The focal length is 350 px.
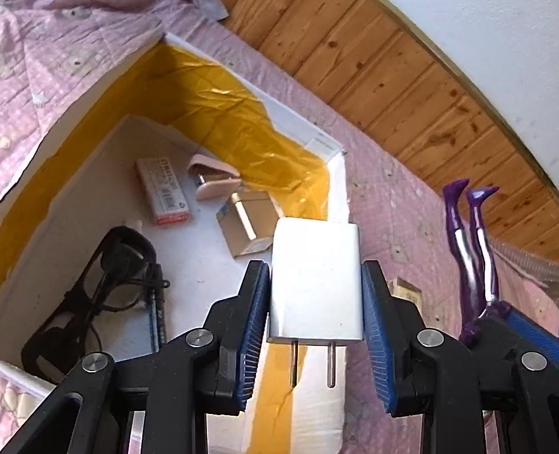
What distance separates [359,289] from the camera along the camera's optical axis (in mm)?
113

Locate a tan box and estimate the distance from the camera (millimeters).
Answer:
(250, 220), 335 millimeters

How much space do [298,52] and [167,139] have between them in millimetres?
364

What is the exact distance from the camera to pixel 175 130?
1.208ft

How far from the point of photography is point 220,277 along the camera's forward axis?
33.7 centimetres

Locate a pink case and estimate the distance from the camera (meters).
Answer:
(215, 178), 0.369 meters

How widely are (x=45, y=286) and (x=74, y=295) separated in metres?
0.028

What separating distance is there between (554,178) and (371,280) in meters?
0.805

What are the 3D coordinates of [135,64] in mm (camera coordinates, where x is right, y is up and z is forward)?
(-130, 137, 268)

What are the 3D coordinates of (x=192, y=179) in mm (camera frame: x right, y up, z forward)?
(-93, 49, 369)

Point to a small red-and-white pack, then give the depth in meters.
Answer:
(164, 192), 0.327 meters

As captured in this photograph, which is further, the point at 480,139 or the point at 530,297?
the point at 530,297

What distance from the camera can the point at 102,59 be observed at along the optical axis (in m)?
0.373

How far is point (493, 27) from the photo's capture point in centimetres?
47.0

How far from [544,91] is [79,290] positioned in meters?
0.791

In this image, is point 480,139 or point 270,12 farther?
point 480,139

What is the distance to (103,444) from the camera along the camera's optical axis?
0.055 metres

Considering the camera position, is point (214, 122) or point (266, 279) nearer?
point (266, 279)

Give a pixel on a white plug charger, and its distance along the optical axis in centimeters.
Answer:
(315,281), 11.2 centimeters

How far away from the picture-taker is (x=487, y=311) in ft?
0.409

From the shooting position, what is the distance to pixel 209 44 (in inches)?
20.63
